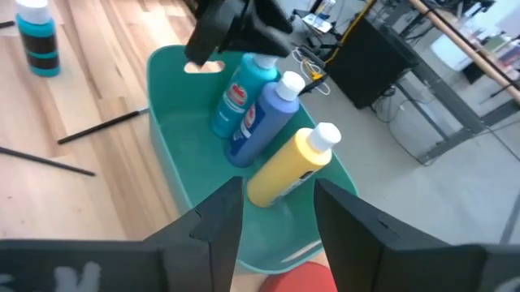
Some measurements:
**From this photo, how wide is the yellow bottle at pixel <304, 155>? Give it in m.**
About 0.047m

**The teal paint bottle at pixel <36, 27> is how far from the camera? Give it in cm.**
About 29.4cm

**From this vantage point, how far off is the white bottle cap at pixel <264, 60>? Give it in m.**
About 0.316m

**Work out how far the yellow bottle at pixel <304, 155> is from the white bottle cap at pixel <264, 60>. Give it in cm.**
About 12.5cm

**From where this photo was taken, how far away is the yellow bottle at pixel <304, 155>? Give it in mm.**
About 281mm

